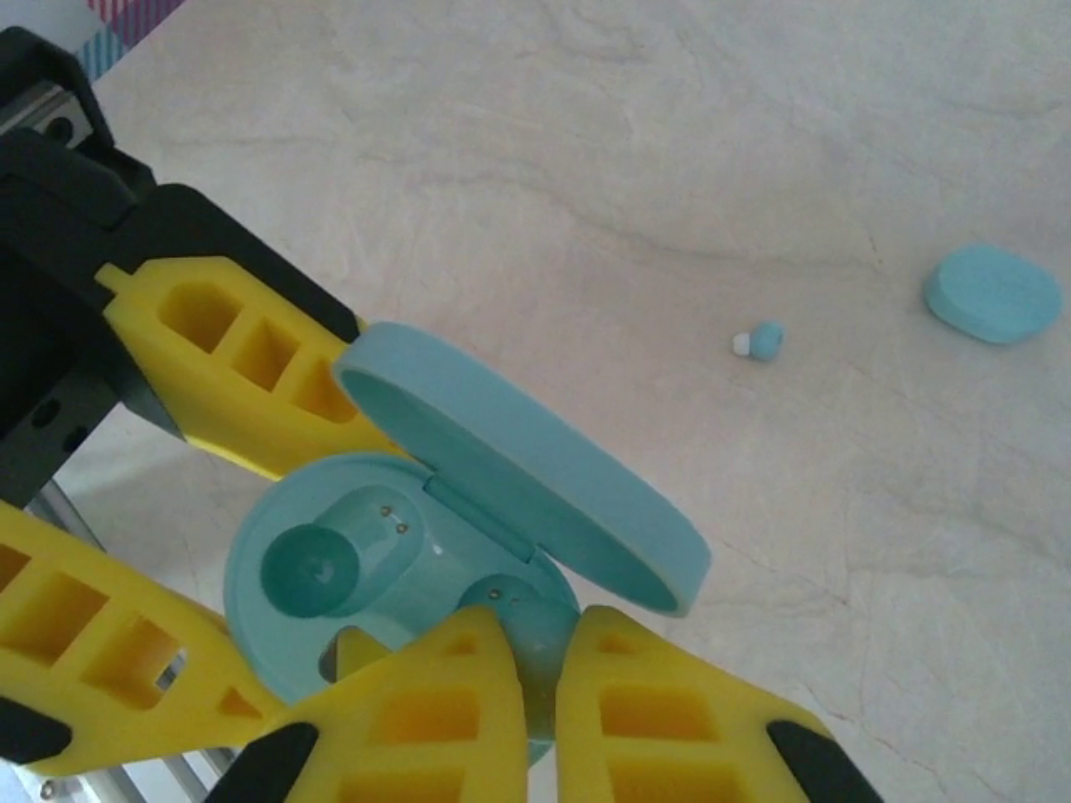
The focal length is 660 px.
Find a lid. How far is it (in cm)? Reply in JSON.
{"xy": [578, 511], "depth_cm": 7.6}
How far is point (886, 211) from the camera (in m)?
0.38
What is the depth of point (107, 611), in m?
0.09
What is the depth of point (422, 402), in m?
0.08
